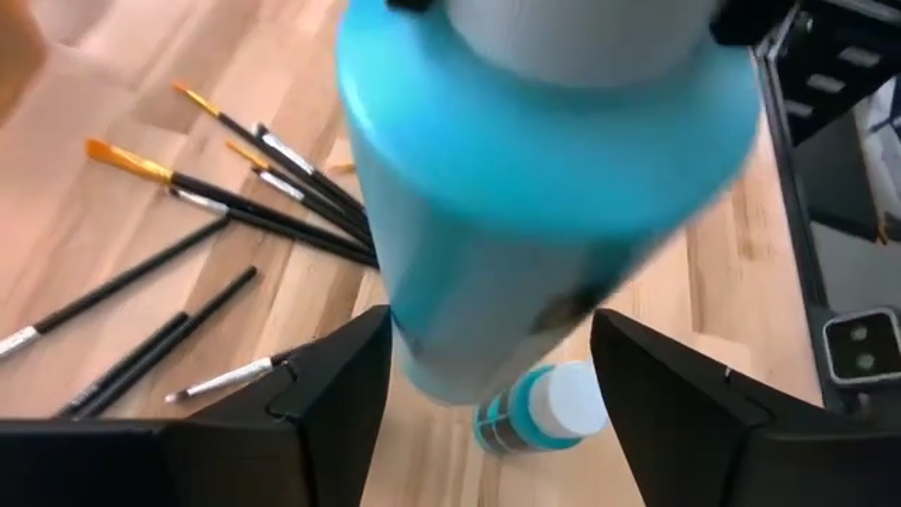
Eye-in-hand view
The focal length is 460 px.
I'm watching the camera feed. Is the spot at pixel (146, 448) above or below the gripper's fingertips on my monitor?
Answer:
below
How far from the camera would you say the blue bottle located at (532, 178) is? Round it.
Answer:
approximately 5 cm
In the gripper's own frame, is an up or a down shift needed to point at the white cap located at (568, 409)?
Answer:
down
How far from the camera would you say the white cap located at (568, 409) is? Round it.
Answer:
approximately 17 cm
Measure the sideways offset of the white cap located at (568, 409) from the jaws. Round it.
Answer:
right by 3 cm
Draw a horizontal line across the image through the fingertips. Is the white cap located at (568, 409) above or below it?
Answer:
below
